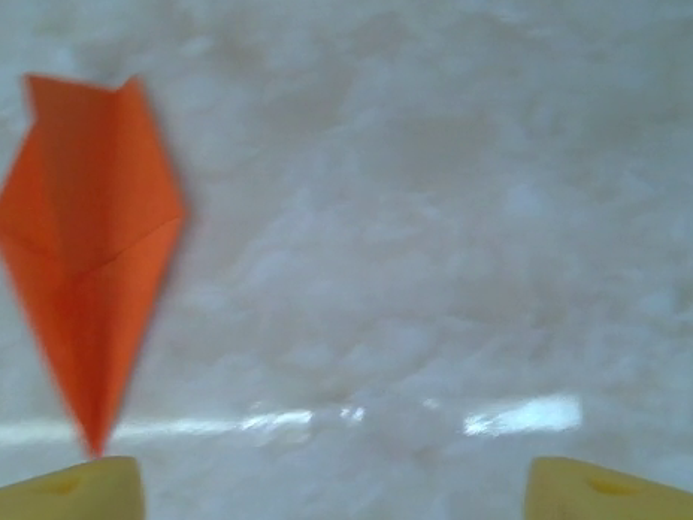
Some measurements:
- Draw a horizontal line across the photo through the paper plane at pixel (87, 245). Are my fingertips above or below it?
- Below.
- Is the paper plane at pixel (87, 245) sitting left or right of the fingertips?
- Left.
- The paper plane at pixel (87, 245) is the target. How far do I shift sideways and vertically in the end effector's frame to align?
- Left 12.8 centimeters; down 5.2 centimeters.
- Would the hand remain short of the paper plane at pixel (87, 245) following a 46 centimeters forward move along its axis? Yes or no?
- No.
